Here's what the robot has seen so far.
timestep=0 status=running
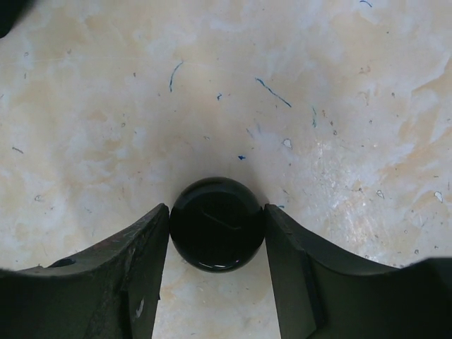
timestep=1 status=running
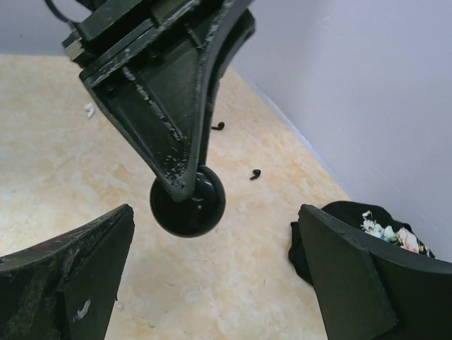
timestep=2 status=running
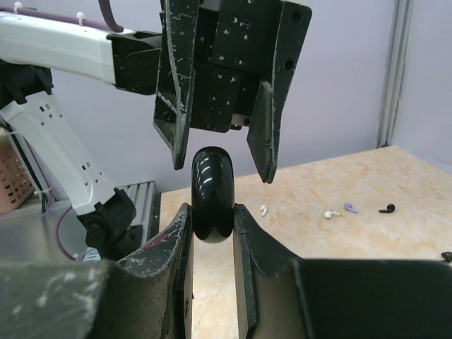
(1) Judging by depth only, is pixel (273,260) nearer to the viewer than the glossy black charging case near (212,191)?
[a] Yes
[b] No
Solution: a
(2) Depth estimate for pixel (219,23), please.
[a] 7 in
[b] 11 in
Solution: a
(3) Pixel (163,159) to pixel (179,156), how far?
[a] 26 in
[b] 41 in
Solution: a
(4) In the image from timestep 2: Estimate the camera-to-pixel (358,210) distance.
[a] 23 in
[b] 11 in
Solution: a
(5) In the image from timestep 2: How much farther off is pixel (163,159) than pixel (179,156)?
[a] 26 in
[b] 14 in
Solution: a
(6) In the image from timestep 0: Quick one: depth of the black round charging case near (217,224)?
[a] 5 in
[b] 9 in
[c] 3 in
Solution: a
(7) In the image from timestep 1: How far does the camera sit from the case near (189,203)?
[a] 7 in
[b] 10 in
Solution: a
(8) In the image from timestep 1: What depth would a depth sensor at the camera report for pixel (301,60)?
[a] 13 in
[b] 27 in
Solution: b
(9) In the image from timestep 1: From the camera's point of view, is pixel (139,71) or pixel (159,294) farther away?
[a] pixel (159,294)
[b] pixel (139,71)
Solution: a
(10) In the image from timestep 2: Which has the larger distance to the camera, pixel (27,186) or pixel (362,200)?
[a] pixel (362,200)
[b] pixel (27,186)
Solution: b
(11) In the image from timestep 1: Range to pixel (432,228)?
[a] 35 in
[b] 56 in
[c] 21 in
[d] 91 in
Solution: c
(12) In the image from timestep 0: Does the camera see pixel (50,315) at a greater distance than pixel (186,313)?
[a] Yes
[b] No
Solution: b
